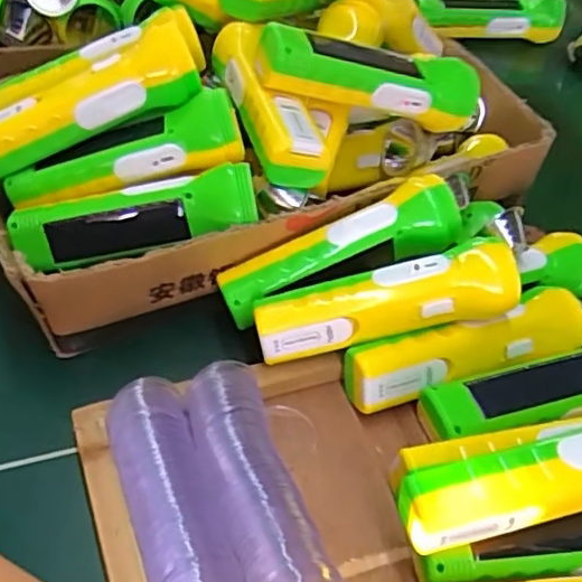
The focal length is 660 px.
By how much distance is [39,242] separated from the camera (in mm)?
425

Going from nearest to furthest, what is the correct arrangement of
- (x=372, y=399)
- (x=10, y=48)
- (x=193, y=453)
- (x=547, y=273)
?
(x=193, y=453) < (x=372, y=399) < (x=547, y=273) < (x=10, y=48)

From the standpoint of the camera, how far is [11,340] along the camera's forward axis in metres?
0.47

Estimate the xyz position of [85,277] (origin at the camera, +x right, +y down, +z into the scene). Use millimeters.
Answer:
(-121, -8, 381)

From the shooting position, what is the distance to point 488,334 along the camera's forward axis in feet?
1.44

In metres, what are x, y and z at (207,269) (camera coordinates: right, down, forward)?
(-0.055, -0.014, 0.433)

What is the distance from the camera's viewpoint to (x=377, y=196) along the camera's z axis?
0.45 meters

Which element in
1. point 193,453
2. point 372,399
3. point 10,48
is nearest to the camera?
point 193,453

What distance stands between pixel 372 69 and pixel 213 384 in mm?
241

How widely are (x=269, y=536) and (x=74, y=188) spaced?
0.858 ft

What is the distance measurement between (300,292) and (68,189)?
17.1cm

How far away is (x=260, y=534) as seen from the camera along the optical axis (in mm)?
336

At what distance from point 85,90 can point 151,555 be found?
0.967 ft

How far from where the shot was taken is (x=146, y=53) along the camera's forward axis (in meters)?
0.44

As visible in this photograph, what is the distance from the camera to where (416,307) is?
416 mm

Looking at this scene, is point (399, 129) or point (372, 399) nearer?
point (372, 399)

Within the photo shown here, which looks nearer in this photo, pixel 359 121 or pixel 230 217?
pixel 230 217

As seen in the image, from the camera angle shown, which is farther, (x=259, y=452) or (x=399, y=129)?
(x=399, y=129)

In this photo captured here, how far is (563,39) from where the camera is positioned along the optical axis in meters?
0.86

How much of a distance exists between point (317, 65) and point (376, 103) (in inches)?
2.12

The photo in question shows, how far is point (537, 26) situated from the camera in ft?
2.63

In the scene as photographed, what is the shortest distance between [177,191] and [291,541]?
225mm

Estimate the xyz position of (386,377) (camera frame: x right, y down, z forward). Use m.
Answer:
(0.059, 0.054, 0.412)
